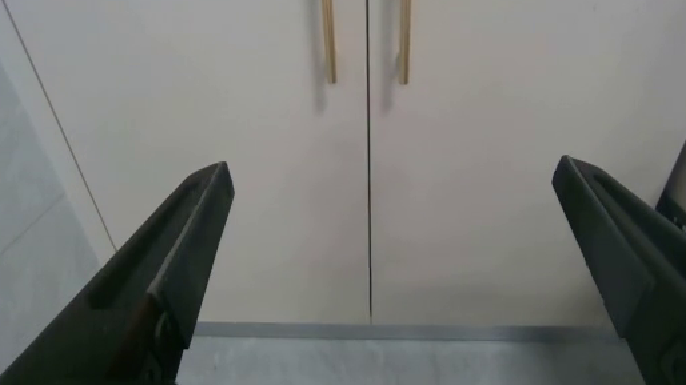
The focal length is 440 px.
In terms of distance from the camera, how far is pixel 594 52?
0.478m

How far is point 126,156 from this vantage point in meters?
0.598

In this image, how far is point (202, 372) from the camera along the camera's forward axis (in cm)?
81.2

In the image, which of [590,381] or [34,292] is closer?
[34,292]

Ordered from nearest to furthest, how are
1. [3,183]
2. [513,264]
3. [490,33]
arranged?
[490,33] → [3,183] → [513,264]

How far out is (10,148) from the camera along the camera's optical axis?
0.551 metres

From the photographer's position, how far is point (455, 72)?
0.504 meters

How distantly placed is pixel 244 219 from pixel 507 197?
38.1cm

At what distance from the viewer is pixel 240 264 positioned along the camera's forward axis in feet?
2.300

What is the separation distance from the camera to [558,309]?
719 millimetres

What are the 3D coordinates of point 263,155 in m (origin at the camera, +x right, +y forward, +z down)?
(-0.104, 0.585, -0.050)

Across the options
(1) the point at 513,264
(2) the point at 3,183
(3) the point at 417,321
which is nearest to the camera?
(2) the point at 3,183

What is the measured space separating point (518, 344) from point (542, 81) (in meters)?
0.536

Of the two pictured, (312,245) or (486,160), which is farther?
(312,245)

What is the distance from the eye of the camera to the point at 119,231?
67.5 cm

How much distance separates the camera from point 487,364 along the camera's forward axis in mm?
789

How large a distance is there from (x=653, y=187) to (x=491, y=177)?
0.741ft

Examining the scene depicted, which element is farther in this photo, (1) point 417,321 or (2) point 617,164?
(1) point 417,321

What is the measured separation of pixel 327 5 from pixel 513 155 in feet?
0.993

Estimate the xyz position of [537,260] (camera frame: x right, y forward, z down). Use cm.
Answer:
(30.6, 66.1, 10.6)

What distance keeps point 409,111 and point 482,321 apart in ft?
1.393

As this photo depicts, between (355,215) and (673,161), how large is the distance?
43.4cm

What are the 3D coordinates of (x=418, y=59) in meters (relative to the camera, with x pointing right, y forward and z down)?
(0.089, 0.498, -0.155)
